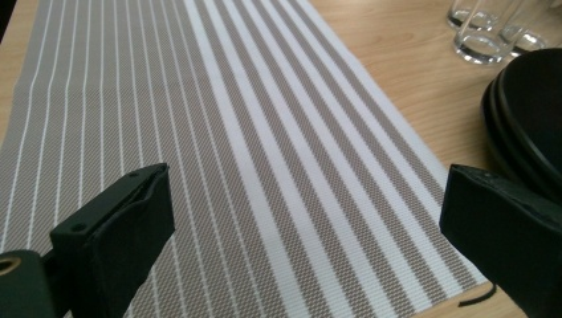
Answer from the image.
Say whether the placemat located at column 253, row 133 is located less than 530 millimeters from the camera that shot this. Yes
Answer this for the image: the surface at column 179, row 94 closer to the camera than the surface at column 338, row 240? No
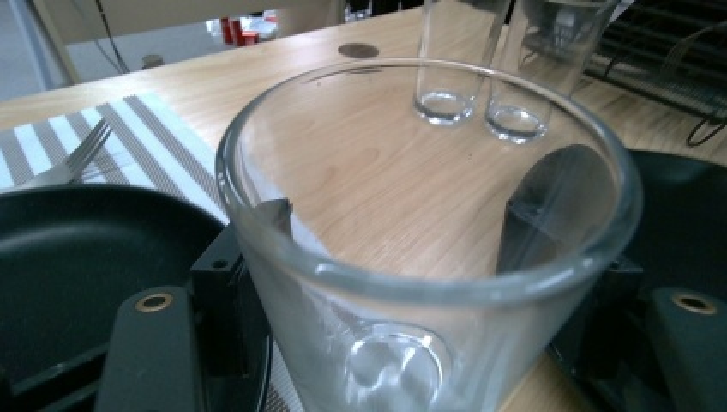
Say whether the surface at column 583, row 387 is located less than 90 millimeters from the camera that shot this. No
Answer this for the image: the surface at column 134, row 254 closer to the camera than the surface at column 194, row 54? Yes
